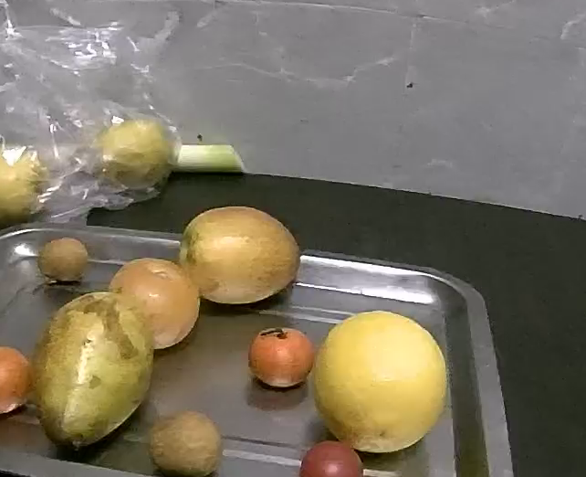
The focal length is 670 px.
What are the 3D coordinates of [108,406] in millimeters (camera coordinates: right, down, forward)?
(-75, 65, 266)

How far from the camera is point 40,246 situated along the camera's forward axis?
0.429m

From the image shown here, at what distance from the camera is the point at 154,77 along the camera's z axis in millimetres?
541

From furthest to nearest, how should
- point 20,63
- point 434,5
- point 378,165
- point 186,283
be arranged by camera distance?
1. point 378,165
2. point 434,5
3. point 20,63
4. point 186,283

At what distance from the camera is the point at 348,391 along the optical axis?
266 mm

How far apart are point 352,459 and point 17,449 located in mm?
146

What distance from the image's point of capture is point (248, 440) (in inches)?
11.45

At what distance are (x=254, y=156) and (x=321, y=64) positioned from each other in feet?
0.308

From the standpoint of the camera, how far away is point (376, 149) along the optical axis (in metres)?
0.545

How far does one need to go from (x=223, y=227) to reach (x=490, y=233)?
22.7 cm

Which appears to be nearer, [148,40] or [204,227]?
[204,227]

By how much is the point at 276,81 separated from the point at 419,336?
1.017ft

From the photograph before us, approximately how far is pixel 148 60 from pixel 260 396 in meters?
0.319

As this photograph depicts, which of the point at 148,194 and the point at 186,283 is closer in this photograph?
the point at 186,283

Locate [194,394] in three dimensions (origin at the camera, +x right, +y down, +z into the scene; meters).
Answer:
(-0.046, 0.072, 0.317)

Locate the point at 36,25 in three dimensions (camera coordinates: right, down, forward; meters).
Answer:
(-0.193, -0.170, 0.489)

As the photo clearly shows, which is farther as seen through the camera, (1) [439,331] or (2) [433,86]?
(2) [433,86]

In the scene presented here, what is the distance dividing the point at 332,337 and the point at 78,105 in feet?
0.903

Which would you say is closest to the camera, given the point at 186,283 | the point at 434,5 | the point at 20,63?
the point at 186,283

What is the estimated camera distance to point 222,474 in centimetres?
27.2

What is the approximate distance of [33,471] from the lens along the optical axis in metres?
0.246

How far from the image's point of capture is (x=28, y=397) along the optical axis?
0.303 metres

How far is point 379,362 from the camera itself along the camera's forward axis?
267mm
